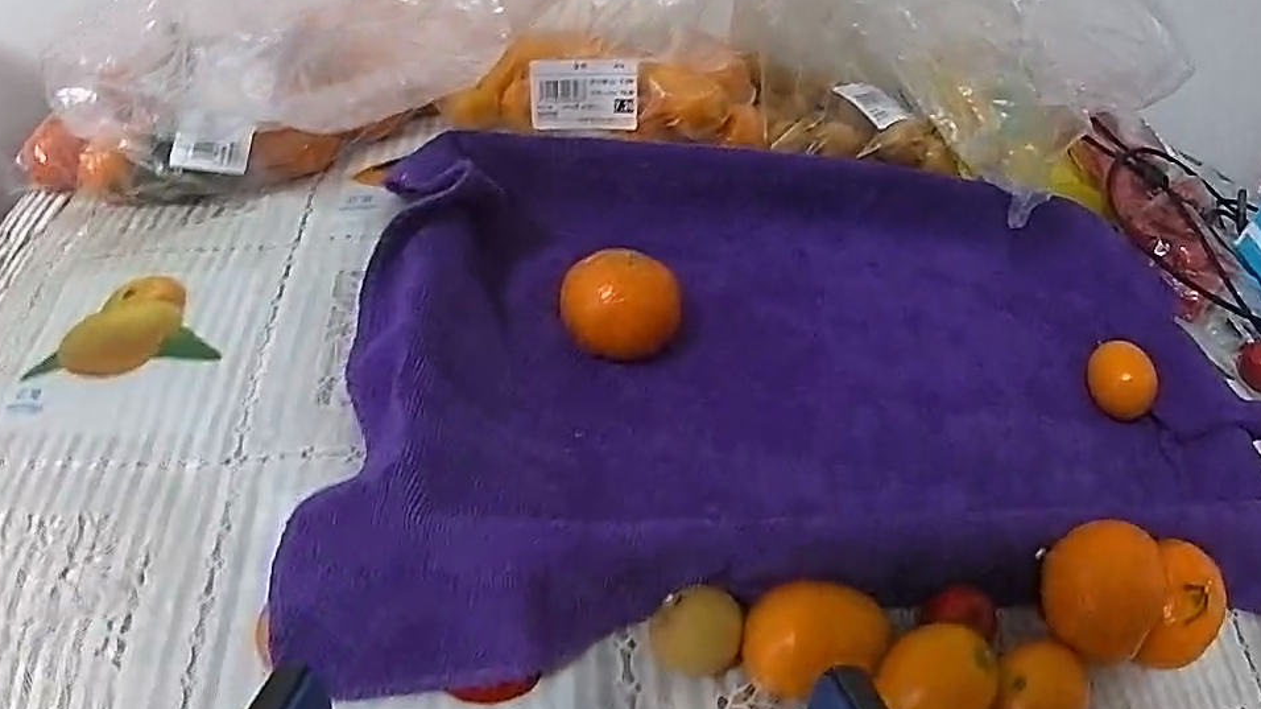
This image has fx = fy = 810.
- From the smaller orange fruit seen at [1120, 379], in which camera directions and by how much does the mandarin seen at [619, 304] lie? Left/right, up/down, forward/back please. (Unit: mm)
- 213mm to the left, 18mm up and 9mm back
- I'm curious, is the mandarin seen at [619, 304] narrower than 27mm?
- no
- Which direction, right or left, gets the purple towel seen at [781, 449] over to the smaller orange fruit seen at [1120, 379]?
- right
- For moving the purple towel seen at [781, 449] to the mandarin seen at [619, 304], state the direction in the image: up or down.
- up
